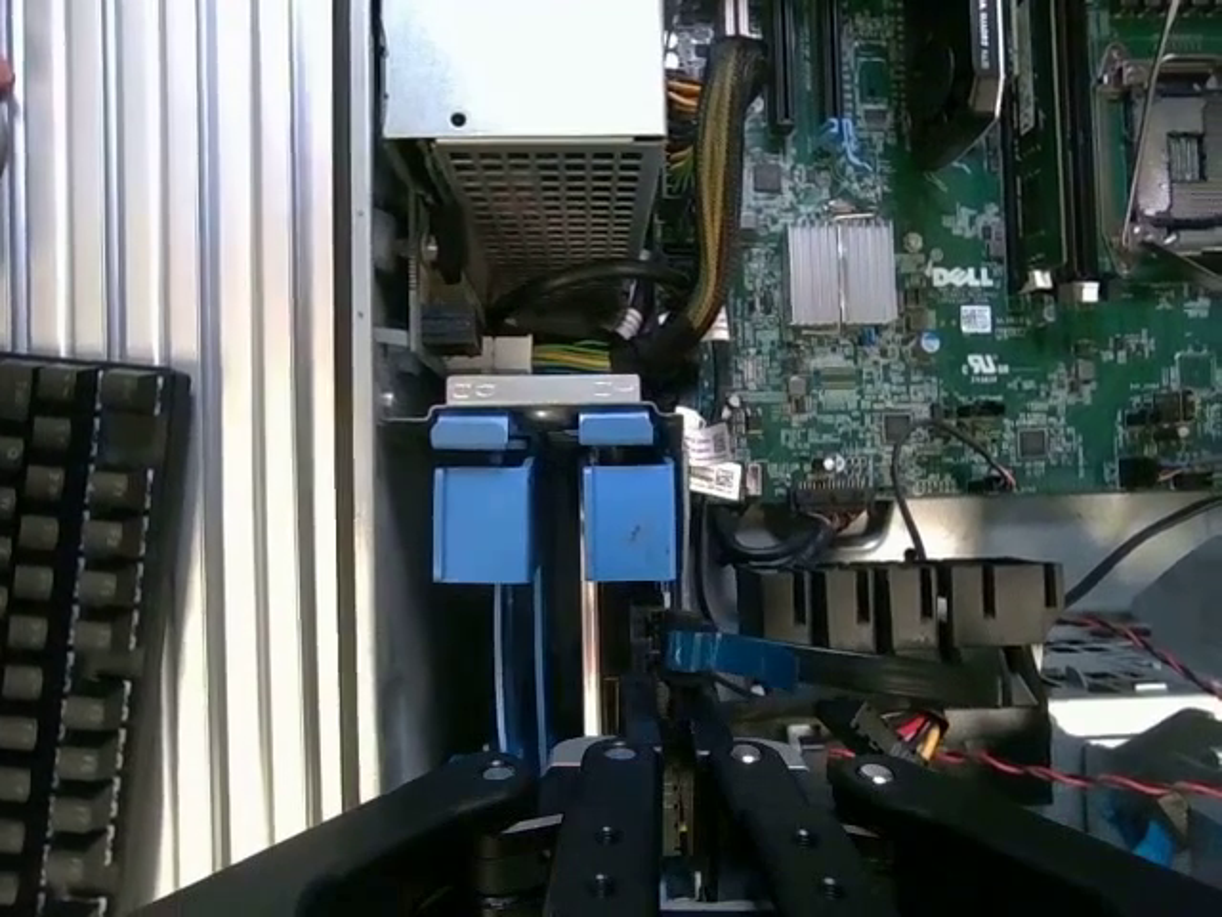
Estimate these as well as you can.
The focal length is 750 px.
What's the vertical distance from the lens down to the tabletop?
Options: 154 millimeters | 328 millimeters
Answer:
328 millimeters
